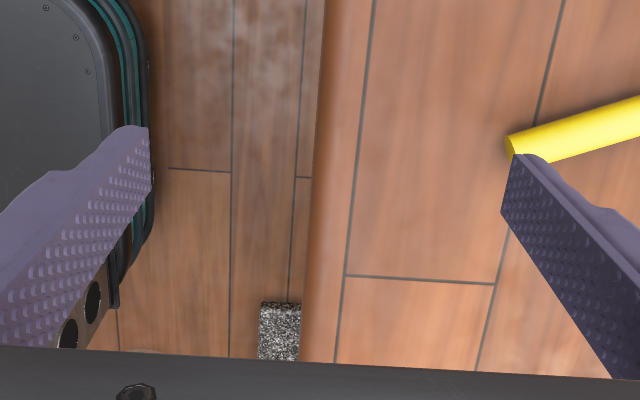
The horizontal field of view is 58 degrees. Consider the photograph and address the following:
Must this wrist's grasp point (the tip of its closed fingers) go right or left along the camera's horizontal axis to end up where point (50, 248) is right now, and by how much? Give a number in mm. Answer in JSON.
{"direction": "left", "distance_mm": 62}

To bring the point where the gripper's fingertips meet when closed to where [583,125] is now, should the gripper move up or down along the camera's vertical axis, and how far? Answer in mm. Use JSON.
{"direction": "up", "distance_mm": 30}

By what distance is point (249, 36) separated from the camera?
3.501 ft

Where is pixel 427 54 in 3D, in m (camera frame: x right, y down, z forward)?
(0.059, -0.080, 0.314)

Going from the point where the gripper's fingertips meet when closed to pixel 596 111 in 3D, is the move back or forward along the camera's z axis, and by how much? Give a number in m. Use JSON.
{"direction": "forward", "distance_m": 0.108}

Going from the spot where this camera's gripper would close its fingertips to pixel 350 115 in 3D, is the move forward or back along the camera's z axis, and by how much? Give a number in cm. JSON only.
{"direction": "forward", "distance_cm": 12.0}

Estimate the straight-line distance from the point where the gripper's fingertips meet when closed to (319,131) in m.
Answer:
0.135

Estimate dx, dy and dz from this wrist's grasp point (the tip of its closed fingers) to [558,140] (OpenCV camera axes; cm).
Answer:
(12.7, -2.2, 10.6)

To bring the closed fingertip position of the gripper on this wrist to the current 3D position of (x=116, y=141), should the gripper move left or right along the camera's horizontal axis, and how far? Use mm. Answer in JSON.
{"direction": "left", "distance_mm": 69}

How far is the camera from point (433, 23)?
30.8 cm

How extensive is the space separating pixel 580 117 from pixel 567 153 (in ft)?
0.068

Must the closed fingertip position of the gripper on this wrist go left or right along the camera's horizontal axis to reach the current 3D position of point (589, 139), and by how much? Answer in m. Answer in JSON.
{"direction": "right", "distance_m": 0.143}

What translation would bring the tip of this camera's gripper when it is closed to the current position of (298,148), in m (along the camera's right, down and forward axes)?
(-0.047, -0.094, 0.951)

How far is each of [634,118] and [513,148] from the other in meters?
0.065

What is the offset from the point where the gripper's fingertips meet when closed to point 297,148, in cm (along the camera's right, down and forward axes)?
(-4.9, -9.4, 95.1)

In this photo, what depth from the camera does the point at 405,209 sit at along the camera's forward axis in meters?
0.353

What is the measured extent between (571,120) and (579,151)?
0.058ft

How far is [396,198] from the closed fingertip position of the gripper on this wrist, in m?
0.149

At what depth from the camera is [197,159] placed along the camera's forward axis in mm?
1166

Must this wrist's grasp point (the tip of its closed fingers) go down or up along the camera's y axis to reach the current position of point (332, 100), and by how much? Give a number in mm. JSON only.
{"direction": "up", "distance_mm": 46}
